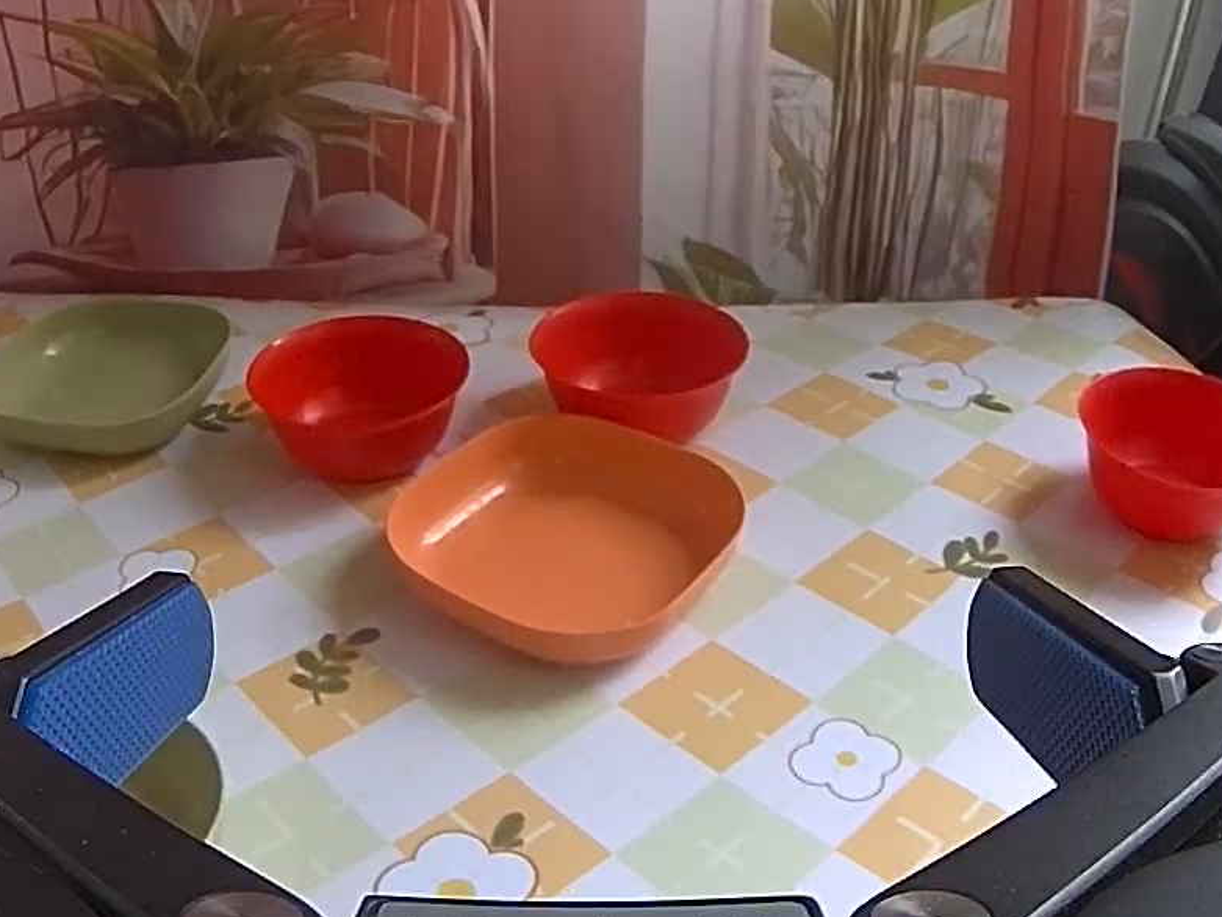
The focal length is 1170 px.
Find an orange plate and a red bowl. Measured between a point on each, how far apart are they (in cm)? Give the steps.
Orange plate: at (568, 535), depth: about 56.7 cm
Red bowl: at (639, 359), depth: about 69.5 cm
Difference in the image plane: about 9.0 cm
Depth difference = 69.5 - 56.7 = 12.8 cm
Straight-line distance = sqrt(difference in the image plane^2 + depth difference^2) = sqrt(9.0^2 + 12.8^2) = 15.6 cm
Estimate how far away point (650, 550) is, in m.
0.558
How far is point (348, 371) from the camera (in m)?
0.665
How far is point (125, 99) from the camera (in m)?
0.819
